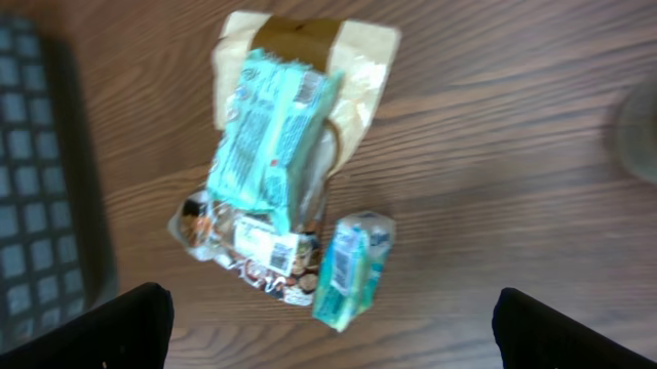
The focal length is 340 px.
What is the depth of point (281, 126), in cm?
23.8
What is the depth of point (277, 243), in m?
0.252
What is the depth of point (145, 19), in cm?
34.1
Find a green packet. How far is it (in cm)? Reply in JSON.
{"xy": [363, 236], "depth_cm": 20.5}
